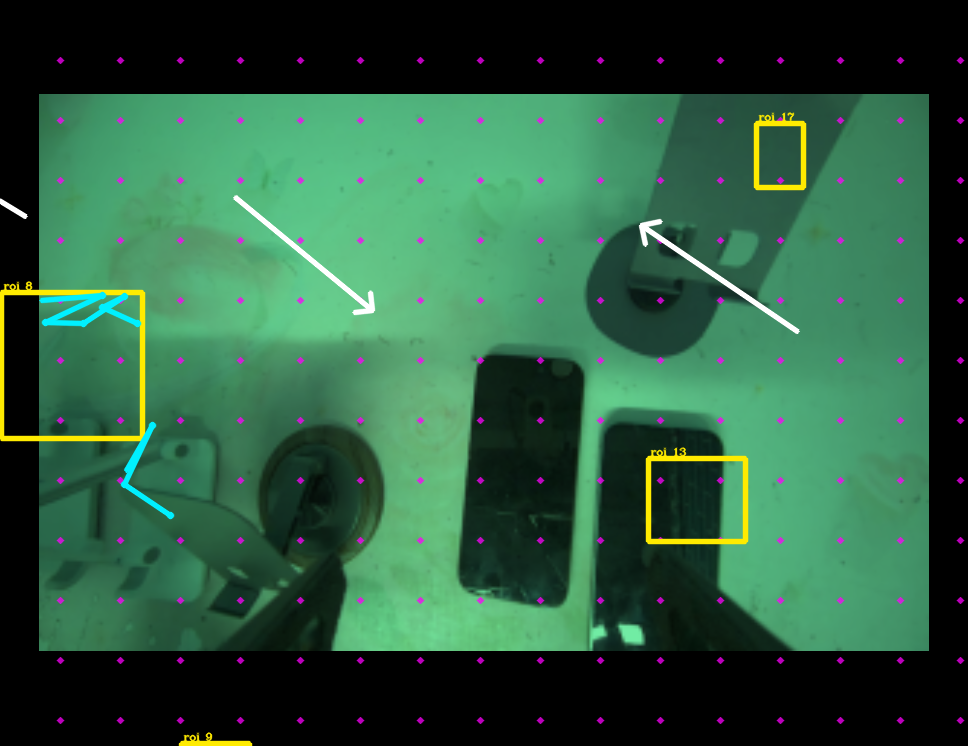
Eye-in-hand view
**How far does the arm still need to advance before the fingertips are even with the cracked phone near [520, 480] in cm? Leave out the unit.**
9.7

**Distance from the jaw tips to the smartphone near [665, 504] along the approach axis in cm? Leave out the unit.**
8.2

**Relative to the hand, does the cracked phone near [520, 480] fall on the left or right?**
right

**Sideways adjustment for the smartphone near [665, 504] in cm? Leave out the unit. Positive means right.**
11.0

